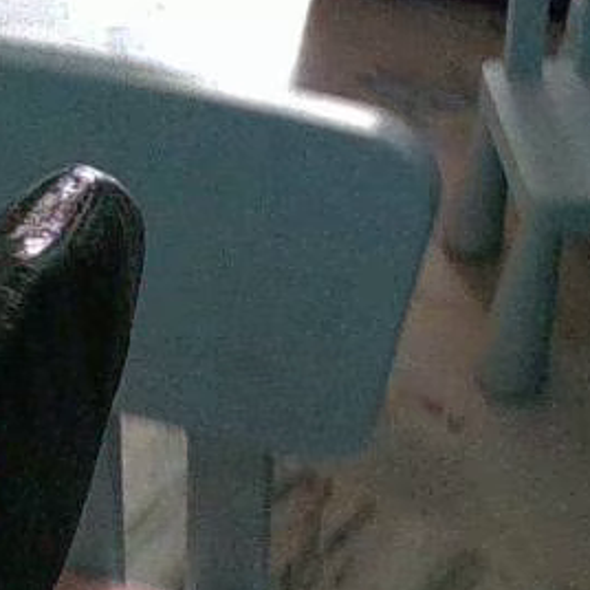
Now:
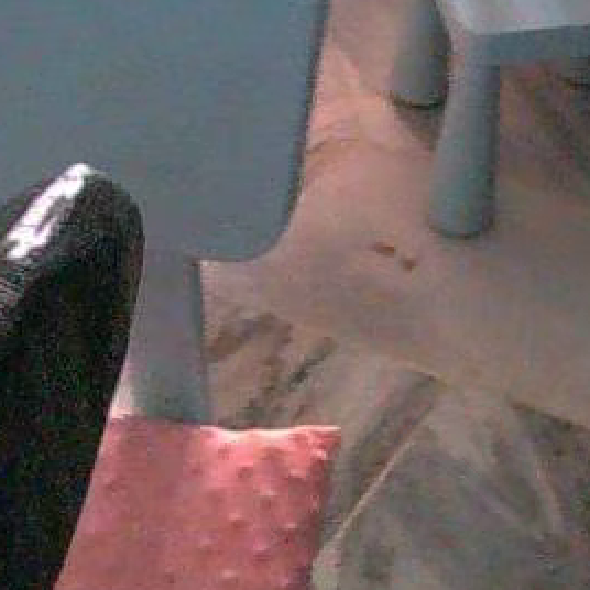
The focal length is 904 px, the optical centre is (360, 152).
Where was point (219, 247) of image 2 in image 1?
[302, 449]
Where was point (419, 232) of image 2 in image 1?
[469, 392]
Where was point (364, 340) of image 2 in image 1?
[407, 504]
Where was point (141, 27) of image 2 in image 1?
[246, 226]
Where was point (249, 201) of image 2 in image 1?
[334, 402]
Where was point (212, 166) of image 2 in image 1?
[300, 364]
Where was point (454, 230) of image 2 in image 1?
[506, 393]
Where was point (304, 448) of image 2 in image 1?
out of view
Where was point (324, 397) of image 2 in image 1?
[364, 565]
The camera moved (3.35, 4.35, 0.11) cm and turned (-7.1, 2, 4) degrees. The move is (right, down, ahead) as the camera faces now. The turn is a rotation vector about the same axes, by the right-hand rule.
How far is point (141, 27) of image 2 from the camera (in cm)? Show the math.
Same point in image 1: (246, 226)
Lens distortion: small
Without the rotation = (246, 226) rotated by (7.1, -2, -4) degrees = (216, 123)
Parallax in y = 123 - 27 = 96 px
Pixels from centre = 123 - 152 = -29 px
Depth = (focal length * move down - pixels from centre * move ahead) / parallax = (904 * 4.35 - (-29) * 0.11) / 96 = (3932.4 - (-3.19)) / 96 = 3935.59 / 96 = 41.0 cm
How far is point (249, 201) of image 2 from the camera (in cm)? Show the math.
Same point in image 1: (334, 402)
Lens distortion: small
Without the rotation = (334, 402) rotated by (7.1, -2, -4) degrees = (317, 287)
Parallax in y = 287 - 201 = 86 px
Pixels from centre = 287 - 152 = 135 px
Depth = (focal length * move down - pixels from centre * move ahead) / parallax = (904 * 4.35 - 135 * 0.11) / 86 = (3932.4 - 14.85) / 86 = 3917.55 / 86 = 45.6 cm
